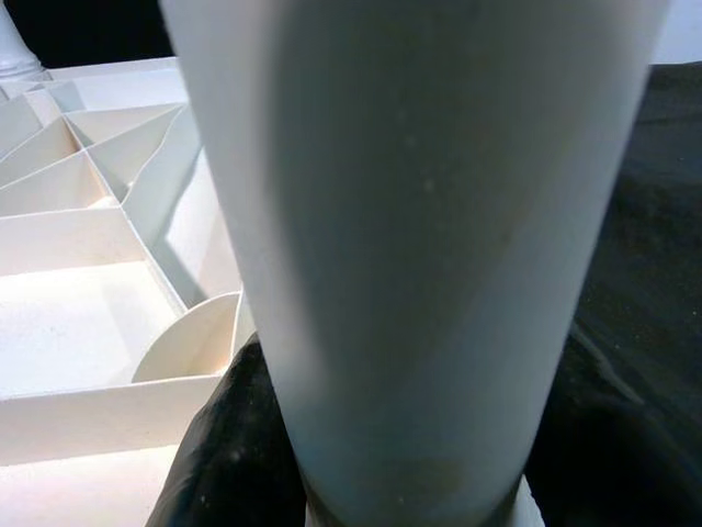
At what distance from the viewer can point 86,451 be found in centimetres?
13.8

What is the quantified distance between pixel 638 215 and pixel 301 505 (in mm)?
324

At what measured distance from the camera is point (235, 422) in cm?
5.9

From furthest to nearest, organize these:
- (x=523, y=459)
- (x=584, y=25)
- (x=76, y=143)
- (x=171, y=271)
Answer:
(x=76, y=143) → (x=171, y=271) → (x=523, y=459) → (x=584, y=25)

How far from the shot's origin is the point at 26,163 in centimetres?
30.1

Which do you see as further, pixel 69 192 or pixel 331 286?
pixel 69 192

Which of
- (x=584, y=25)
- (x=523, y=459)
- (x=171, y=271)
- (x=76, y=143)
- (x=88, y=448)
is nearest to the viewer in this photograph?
(x=584, y=25)

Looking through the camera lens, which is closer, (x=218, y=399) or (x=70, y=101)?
(x=218, y=399)

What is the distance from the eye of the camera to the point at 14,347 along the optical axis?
17.3 cm

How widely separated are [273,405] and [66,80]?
0.440 m

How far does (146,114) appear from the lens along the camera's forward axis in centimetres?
36.0

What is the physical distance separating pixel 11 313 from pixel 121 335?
0.173ft

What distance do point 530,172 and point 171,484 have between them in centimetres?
5.5

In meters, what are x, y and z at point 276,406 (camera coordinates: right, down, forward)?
(-0.011, 0.021, 0.063)

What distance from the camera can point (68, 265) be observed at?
223 millimetres

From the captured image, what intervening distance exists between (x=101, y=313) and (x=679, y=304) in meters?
0.274

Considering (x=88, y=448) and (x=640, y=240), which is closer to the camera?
(x=88, y=448)

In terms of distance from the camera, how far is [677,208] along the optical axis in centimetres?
31.8

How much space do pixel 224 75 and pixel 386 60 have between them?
1.8 cm

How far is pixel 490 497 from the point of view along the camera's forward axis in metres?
0.059

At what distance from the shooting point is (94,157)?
0.284m

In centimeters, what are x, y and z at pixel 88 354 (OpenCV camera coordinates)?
(-10.1, 3.7, 17.0)

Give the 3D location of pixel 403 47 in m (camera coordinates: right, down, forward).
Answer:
(0.005, -0.019, 0.040)
